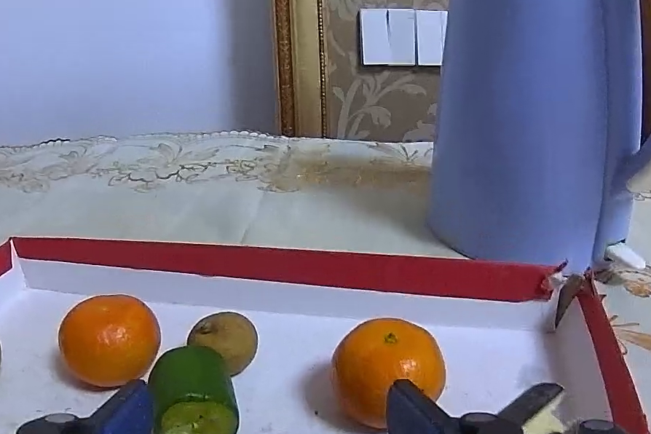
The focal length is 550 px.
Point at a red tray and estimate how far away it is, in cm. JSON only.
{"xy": [292, 263], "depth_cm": 27.4}
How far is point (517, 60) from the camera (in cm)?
27.2
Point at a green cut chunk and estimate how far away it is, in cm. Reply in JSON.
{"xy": [195, 402], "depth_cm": 18.7}
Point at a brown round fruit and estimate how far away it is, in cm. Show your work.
Pixel: (224, 340)
Endpoints: (201, 319), (253, 358)
Span in pixels = sqrt((253 - 201)**2 + (358 - 319)**2) = 65 px
True span ~ 2.8 cm
Distance = focal length * true span / span in pixels = 550 * 2.8 / 65 = 23.7 cm
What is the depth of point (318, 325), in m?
0.267
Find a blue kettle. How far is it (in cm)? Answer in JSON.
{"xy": [554, 81], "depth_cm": 26.4}
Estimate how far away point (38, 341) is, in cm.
27.0
